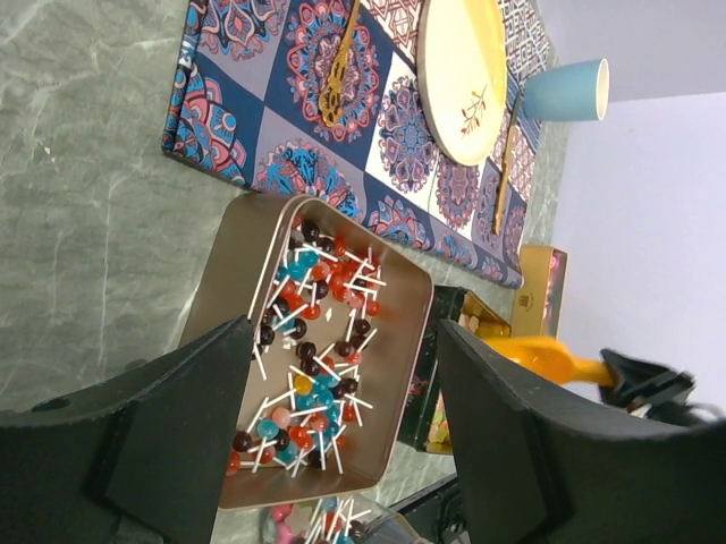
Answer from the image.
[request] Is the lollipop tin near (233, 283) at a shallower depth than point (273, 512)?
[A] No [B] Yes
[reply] B
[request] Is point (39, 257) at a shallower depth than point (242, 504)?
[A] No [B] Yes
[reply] B
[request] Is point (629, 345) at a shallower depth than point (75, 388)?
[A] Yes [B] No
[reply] B
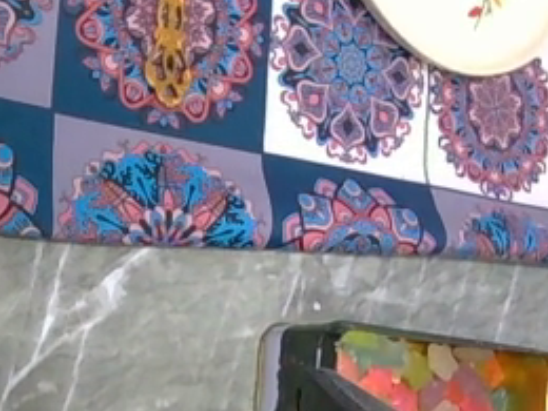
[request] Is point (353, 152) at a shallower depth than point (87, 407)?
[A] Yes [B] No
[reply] B
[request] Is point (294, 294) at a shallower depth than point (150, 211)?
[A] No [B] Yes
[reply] A
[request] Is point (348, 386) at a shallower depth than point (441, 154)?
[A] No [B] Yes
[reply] B
